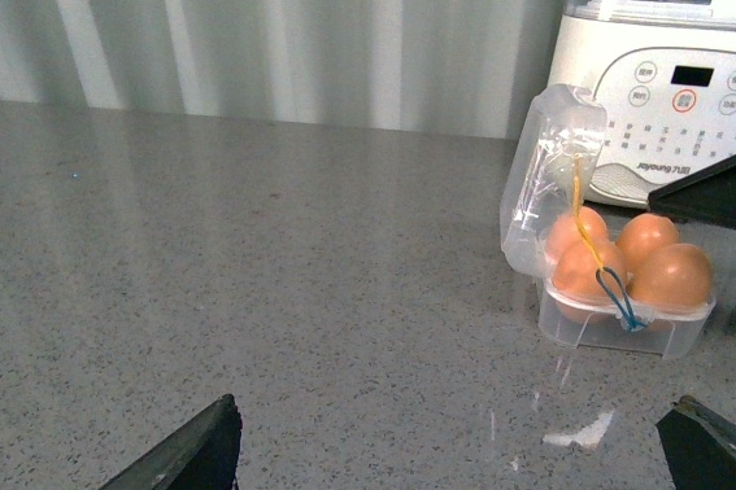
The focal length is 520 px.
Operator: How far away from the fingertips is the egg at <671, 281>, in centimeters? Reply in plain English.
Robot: The separation between the fingertips and the egg at <671, 281> measures 25.1 centimetres.
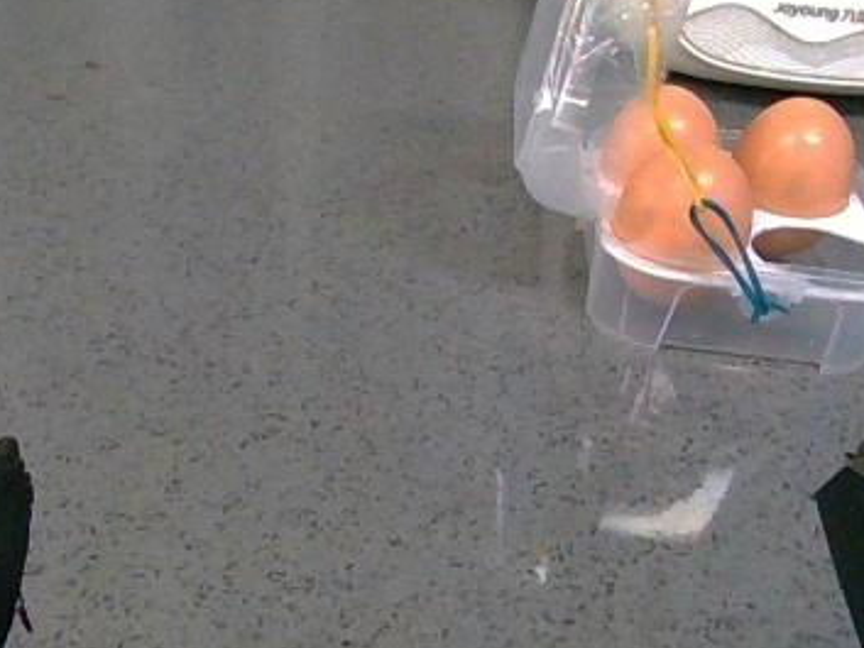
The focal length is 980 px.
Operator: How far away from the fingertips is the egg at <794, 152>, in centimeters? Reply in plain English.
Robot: The separation between the fingertips and the egg at <794, 152> measures 28.9 centimetres.
